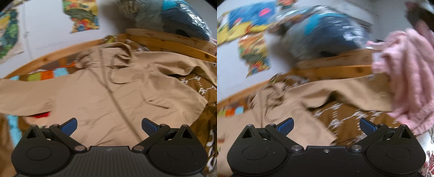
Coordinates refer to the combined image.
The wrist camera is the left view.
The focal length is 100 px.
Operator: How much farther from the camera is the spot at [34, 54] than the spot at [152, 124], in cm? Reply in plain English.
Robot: The spot at [34, 54] sits 42.5 centimeters further back.
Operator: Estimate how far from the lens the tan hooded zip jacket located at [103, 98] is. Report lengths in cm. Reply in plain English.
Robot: It's 41.7 centimeters away.
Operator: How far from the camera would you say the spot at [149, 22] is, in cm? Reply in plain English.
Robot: It's 47.2 centimeters away.
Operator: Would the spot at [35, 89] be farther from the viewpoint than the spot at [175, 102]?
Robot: Yes.
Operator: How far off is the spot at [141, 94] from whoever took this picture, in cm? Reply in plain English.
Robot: Roughly 39.5 centimeters.
